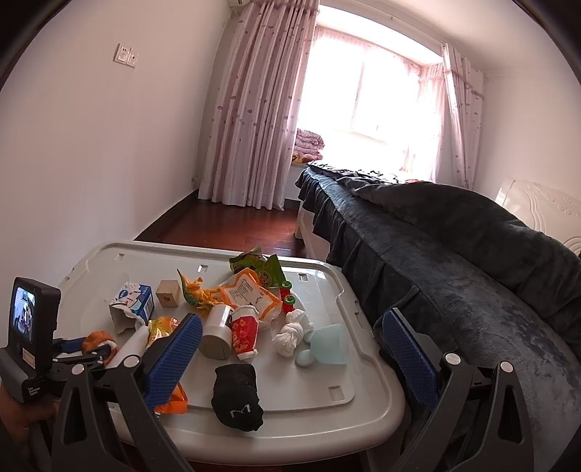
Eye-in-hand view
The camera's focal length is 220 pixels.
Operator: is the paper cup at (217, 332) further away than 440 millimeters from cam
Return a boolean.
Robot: false
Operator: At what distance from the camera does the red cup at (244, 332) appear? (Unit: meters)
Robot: It's roughly 0.286 meters from the lens.
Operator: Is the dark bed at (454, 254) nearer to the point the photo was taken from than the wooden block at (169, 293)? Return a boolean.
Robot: false
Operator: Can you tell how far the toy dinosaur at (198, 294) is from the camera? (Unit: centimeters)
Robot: Around 35.0 centimeters.
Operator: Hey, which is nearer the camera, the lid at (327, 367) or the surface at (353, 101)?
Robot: The lid at (327, 367).
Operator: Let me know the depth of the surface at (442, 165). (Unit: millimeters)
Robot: About 2073 millimeters.
